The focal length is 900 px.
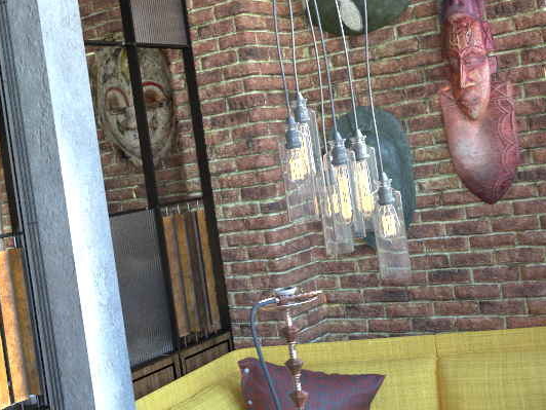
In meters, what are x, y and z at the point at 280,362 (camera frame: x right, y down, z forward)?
(0.03, 0.66, 3.85)

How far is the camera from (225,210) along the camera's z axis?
3.96 m

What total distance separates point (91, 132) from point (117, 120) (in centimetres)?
158

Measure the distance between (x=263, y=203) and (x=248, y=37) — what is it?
0.71 m

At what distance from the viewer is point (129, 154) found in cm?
461

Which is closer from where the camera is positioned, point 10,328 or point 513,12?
point 10,328

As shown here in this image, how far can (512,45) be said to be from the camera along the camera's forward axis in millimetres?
3622

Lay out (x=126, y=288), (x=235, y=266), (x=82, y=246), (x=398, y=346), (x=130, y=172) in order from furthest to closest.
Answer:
(x=130, y=172) → (x=235, y=266) → (x=398, y=346) → (x=126, y=288) → (x=82, y=246)

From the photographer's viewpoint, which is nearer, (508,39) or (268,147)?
(508,39)

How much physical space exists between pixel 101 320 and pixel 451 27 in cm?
178

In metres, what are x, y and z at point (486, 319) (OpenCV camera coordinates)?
(0.87, 0.47, 3.81)

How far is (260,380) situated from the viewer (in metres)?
3.44

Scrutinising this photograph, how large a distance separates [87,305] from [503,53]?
1913mm

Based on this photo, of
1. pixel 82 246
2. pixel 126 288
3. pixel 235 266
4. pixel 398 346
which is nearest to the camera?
pixel 82 246

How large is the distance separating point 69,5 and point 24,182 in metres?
0.61

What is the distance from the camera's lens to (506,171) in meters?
3.66

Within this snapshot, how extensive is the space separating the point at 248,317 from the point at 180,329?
0.36 meters

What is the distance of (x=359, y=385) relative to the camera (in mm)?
3454

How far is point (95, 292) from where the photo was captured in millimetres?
2956

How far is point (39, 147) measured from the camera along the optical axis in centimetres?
291

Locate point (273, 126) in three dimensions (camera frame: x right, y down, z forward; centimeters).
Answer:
(0, -34, 392)

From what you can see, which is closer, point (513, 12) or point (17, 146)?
point (17, 146)

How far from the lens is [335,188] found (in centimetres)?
225
